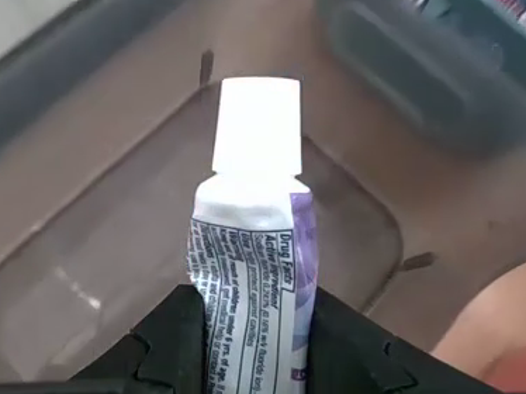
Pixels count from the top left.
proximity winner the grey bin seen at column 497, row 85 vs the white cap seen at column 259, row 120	the white cap
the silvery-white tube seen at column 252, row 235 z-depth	8.5 cm
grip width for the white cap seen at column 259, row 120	1.7 cm
